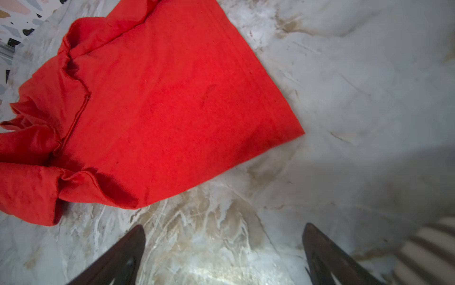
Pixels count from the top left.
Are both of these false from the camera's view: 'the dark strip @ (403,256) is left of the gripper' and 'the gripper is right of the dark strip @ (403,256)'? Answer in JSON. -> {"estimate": "yes"}
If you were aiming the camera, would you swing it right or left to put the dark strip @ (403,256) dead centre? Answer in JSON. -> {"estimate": "right"}
